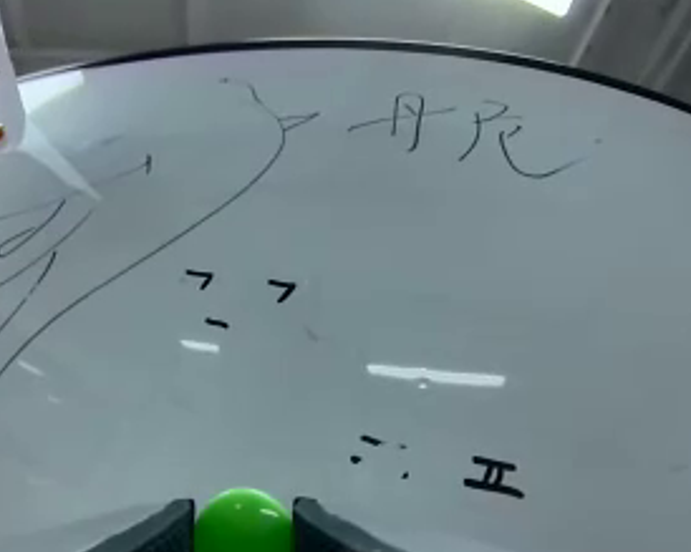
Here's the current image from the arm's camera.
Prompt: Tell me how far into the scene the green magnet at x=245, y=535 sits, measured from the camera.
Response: 9.4 centimetres.

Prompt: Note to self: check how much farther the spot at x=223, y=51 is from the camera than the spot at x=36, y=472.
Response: 27.3 centimetres.

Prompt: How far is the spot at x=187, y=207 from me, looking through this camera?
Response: 22.5 centimetres.

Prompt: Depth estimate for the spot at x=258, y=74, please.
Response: 34.4 centimetres.

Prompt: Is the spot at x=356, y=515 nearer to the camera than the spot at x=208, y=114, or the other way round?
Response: The spot at x=356, y=515.

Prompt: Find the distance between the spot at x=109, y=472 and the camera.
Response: 12.5 centimetres.

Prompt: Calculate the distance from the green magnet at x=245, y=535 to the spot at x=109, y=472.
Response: 7.6 centimetres.

